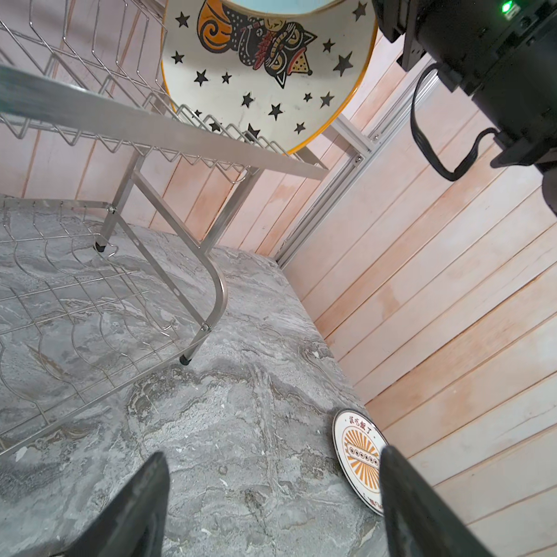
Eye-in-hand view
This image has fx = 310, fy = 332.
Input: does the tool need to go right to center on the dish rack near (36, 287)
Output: No.
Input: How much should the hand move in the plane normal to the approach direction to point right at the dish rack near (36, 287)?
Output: 305mm left / 94mm down.
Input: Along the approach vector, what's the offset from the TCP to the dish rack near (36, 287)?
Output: 293mm.
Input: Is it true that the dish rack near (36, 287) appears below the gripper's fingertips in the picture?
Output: No.
